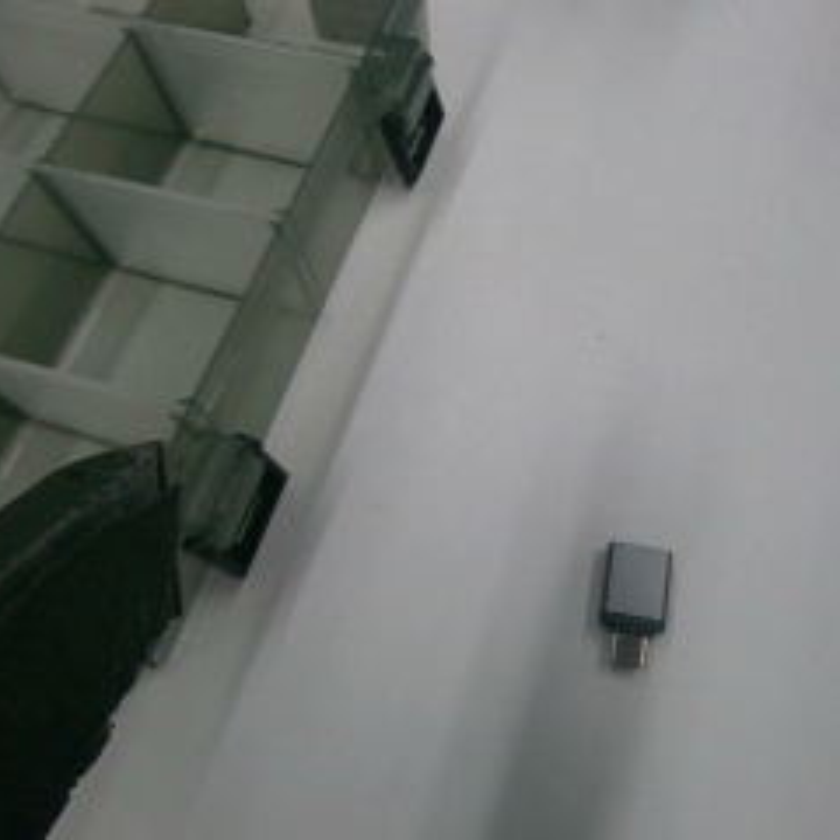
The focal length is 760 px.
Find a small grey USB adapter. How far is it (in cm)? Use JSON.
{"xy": [635, 572], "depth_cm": 17.2}
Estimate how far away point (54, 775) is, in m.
0.064
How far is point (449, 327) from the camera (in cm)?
20.6
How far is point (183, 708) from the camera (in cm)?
17.1
